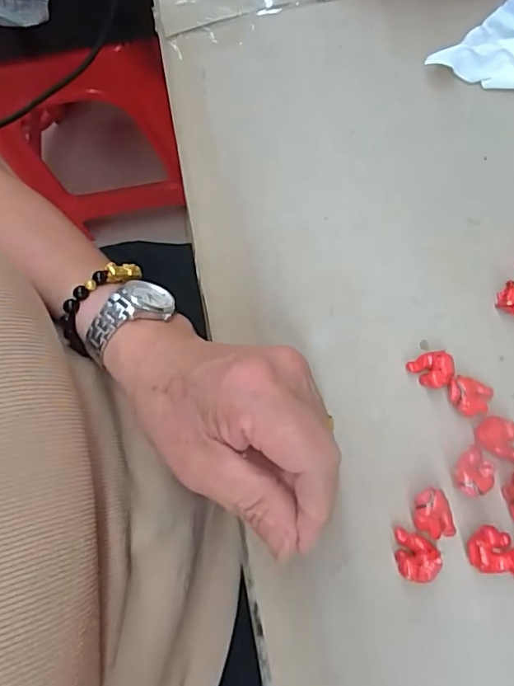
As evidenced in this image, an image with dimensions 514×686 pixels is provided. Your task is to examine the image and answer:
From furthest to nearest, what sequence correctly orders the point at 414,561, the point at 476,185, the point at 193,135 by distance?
the point at 193,135, the point at 476,185, the point at 414,561

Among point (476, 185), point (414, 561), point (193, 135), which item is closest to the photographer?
point (414, 561)

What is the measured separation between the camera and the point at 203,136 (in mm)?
322

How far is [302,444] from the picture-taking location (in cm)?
20.9

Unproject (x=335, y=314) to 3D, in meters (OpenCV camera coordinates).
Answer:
(0.046, -0.020, 0.287)

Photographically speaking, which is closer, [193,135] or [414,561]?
[414,561]

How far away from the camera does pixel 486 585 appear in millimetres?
260

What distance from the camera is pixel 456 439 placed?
0.272 meters

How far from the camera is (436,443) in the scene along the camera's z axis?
0.272m

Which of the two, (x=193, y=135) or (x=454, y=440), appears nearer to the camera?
(x=454, y=440)

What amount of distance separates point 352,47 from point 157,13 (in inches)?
5.86

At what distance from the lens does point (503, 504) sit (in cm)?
26.0

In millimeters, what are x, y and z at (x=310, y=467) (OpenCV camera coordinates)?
(22, 44, 209)

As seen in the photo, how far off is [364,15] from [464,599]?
0.351m

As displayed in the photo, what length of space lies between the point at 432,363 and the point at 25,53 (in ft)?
2.072

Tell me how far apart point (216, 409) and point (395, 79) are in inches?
9.35

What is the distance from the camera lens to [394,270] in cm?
28.5

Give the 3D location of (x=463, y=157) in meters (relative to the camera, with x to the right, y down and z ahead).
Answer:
(0.130, -0.118, 0.287)

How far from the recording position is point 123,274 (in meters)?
0.293

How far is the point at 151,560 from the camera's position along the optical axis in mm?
303

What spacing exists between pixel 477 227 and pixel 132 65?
597mm

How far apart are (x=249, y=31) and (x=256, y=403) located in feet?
0.884
